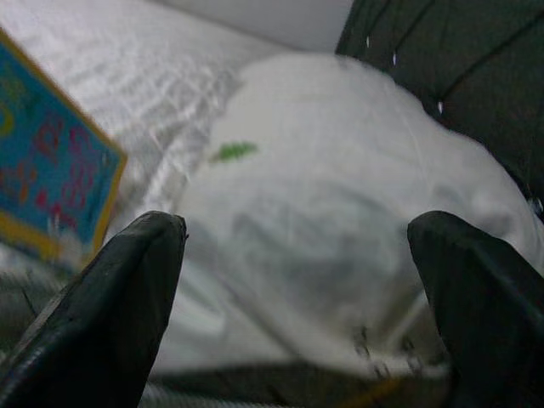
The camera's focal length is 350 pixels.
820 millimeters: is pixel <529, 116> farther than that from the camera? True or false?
False
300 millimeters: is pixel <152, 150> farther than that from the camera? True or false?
True
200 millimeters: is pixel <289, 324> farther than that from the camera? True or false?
True
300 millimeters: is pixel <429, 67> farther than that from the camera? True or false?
True
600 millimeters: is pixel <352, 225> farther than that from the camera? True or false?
False
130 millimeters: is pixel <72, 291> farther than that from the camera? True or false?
False
